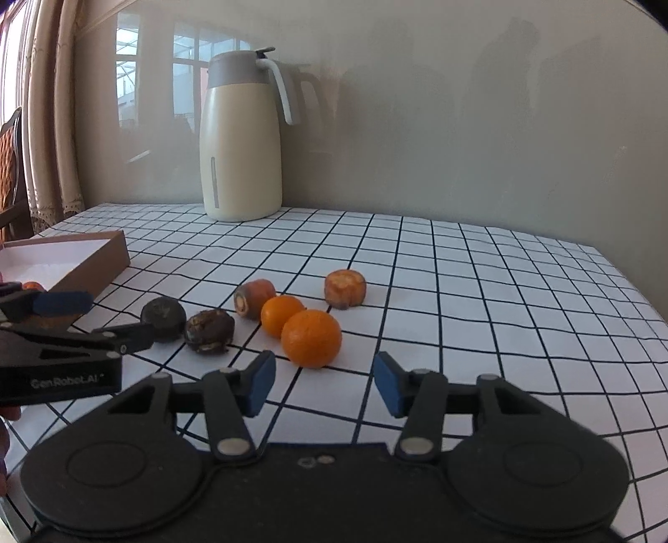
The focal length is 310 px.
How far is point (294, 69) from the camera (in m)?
0.43
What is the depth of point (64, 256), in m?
0.33
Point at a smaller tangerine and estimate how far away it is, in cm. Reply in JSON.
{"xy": [280, 314], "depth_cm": 21.8}
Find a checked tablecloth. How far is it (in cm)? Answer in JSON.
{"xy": [479, 293], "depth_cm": 28.5}
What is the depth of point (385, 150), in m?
0.46
